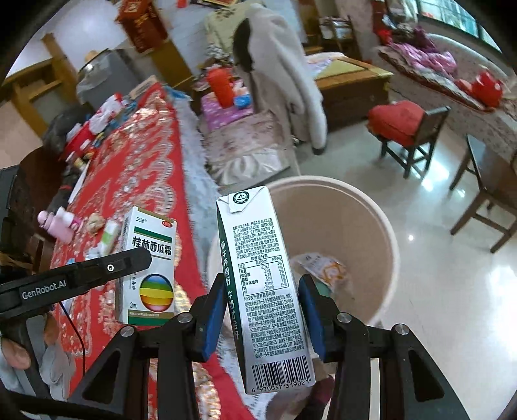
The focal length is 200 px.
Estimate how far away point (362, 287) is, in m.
0.358
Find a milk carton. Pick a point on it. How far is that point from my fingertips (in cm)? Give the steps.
Where the fingertips would meet: pixel (261, 284), depth ≈ 12.9 cm
Milk carton: pixel (261, 284), depth ≈ 9.6 cm
Ahead = object depth - fingertip depth = 9.6 - 12.9 = -3.3 cm
Right of the fingertips ≈ 0.0 cm
Down from the fingertips ≈ -0.9 cm
Total distance = √(ahead² + right² + down²) = √((-3.3)² + 0.0² + (-0.9)²) = 3.4 cm
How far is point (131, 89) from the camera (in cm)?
125.4
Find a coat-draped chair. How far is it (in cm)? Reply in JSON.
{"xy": [277, 80], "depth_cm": 45.2}
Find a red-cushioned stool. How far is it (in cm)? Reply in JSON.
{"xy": [401, 126], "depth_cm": 74.0}
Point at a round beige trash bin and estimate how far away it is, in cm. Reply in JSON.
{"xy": [381, 226], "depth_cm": 23.5}
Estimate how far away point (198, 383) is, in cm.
16.2
